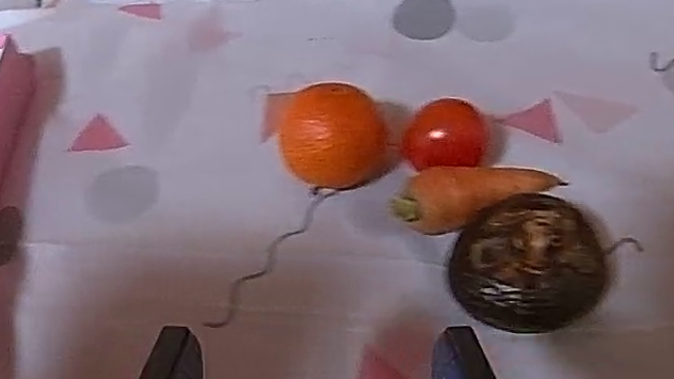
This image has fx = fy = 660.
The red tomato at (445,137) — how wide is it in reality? 1.1 inches
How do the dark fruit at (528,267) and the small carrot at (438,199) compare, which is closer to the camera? the dark fruit
